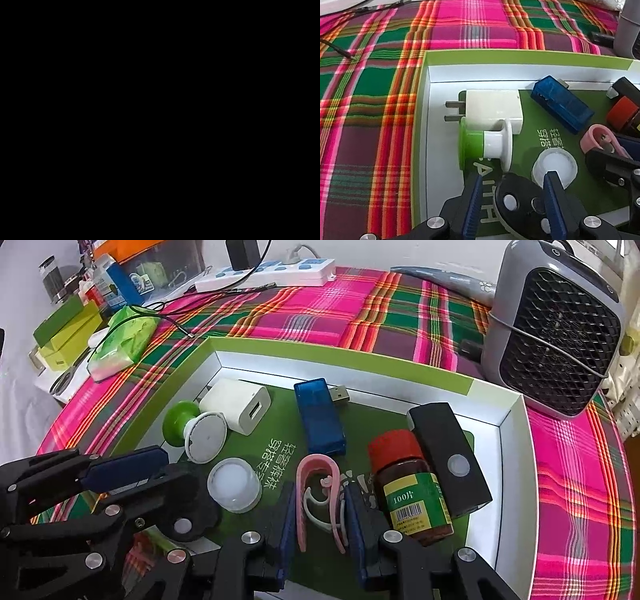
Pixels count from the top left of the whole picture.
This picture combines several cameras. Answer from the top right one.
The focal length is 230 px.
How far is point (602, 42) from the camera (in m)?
0.287
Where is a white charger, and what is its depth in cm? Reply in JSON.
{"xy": [493, 105], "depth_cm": 15.8}
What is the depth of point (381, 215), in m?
0.117
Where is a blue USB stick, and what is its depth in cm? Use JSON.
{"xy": [560, 105], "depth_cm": 17.8}
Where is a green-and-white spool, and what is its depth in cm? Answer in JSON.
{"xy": [482, 142], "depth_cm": 13.4}
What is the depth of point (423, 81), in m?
0.158
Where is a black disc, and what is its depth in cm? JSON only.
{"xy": [523, 213], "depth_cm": 11.8}
